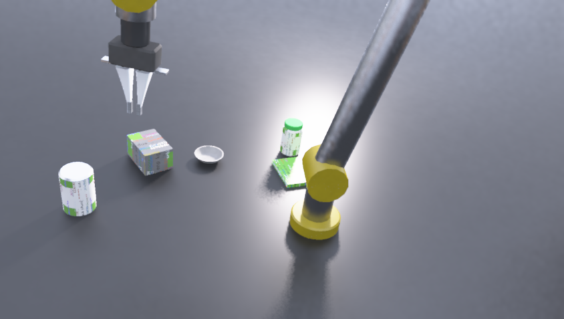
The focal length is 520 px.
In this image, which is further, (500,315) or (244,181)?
(244,181)

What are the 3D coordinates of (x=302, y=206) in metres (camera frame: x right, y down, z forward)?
(0.051, 0.118, 1.304)

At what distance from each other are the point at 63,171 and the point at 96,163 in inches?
8.88

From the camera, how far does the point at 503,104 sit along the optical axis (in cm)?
205.8

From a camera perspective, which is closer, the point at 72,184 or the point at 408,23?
the point at 408,23

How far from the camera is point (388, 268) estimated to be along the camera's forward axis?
120.7cm

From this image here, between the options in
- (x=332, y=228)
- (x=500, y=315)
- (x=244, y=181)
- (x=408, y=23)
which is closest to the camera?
(x=408, y=23)

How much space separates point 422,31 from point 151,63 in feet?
6.663

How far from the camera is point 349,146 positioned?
1.145 m

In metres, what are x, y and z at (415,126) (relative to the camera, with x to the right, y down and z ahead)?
(0.465, -0.115, 1.811)

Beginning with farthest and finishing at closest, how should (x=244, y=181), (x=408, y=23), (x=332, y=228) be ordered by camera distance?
(x=244, y=181), (x=332, y=228), (x=408, y=23)

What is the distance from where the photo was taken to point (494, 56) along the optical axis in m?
2.525

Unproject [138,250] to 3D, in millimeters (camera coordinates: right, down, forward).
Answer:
(-320, 203, 1155)

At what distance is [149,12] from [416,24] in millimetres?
506

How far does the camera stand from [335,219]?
1.276 m

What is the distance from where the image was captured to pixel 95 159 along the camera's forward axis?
1422mm

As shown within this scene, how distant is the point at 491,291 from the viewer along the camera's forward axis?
118.5cm

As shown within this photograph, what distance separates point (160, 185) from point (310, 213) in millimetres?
407

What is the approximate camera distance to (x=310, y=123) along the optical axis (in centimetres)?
173.9

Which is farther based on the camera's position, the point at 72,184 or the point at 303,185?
the point at 303,185

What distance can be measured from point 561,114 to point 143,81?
5.604 ft

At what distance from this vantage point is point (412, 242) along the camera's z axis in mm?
1292

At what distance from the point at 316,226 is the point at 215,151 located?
0.424 metres
